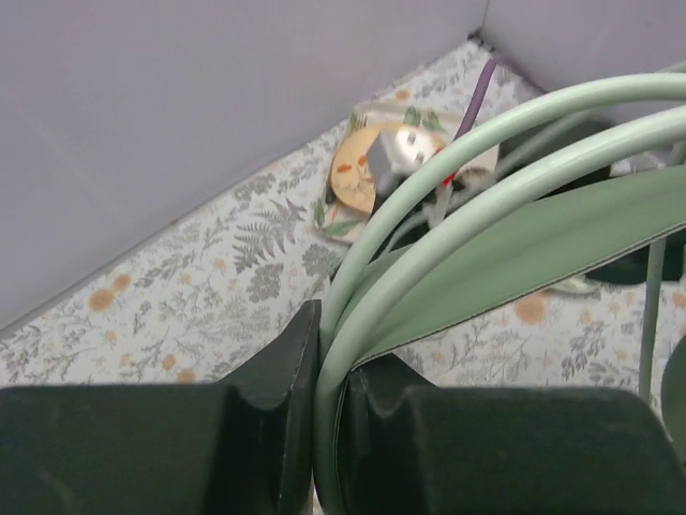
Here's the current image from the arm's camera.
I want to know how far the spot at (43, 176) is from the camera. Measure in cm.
The camera is 54.3 centimeters from the spot at (43, 176).
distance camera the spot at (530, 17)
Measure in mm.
About 794 millimeters.
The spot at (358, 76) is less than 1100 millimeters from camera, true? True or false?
True
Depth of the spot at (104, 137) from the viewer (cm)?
Estimated at 55.9 centimeters.
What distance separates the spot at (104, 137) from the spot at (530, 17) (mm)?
781 millimeters or so.
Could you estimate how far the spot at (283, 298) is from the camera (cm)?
Its depth is about 63.9 centimeters.
